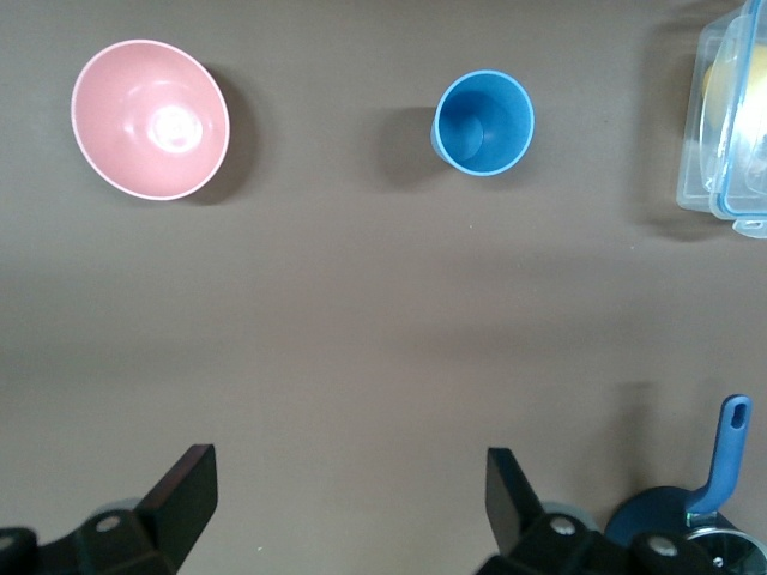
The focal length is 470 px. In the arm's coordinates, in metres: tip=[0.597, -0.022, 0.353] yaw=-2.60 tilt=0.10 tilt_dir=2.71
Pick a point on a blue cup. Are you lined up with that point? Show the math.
Blue cup: at (483, 125)
Where the gripper would land: (354, 279)
Offset right in the picture: about 0.137 m
Offset up in the picture: about 0.159 m
Picture right, in the arm's axes = (cos(yaw), sin(yaw)) = (cos(-2.60), sin(-2.60)) = (-0.857, -0.516)
Picture up, in the arm's axes = (-sin(yaw), cos(yaw)) = (0.516, -0.857)
Move = offset right * picture right + offset up * picture up = 0.137 * (-0.857, -0.516) + 0.159 * (0.516, -0.857) = (-0.035, -0.207) m
Target = tip + move = (0.597, -0.022) + (-0.035, -0.207) = (0.562, -0.229) m
Distance to move = sqrt((-0.035)^2 + (-0.207)^2) = 0.210 m
Lined up (within 0.02 m)? 0.210 >= 0.02, so no
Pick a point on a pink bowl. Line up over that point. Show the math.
Pink bowl: at (150, 119)
Where the gripper would land: (354, 279)
Offset right in the picture: about -0.195 m
Offset up in the picture: about 0.168 m
Picture right, in the arm's axes = (cos(yaw), sin(yaw)) = (cos(-2.60), sin(-2.60)) = (-0.857, -0.516)
Picture up, in the arm's axes = (-sin(yaw), cos(yaw)) = (0.516, -0.857)
Move = offset right * picture right + offset up * picture up = -0.195 * (-0.857, -0.516) + 0.168 * (0.516, -0.857) = (0.254, -0.043) m
Target = tip + move = (0.597, -0.022) + (0.254, -0.043) = (0.851, -0.065) m
Distance to move = sqrt(0.254^2 + (-0.043)^2) = 0.258 m
Already lined up (within 0.02 m)? 0.258 >= 0.02, so no
